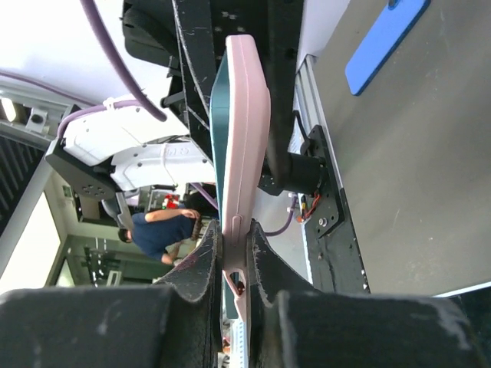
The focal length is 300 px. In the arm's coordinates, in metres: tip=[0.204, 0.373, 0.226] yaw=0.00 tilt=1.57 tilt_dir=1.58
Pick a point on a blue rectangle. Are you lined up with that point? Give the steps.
Blue rectangle: at (396, 21)
Spot straight below the gripper: right of the picture
Gap right in the picture: about 0.039 m (measured in the arm's xy plane; from this camera angle, the point appears left of the landing spot)
Gap up in the picture: about 0.322 m
Picture right, in the arm's axes = (cos(yaw), sin(yaw)) = (cos(0.00), sin(0.00)) = (1.000, 0.000)
Picture up, in the arm's axes = (-sin(yaw), cos(yaw)) = (0.000, 1.000)
Move = gap right * picture right + gap up * picture up = 0.039 * (1.000, 0.000) + 0.322 * (0.000, 1.000) = (0.039, 0.322) m
New position = tip + move = (0.204, 0.373) + (0.039, 0.322) = (0.243, 0.695) m
Length of the move = sqrt(0.039^2 + 0.322^2) = 0.324 m
Lined up (within 0.02 m)? 0.324 >= 0.02, so no
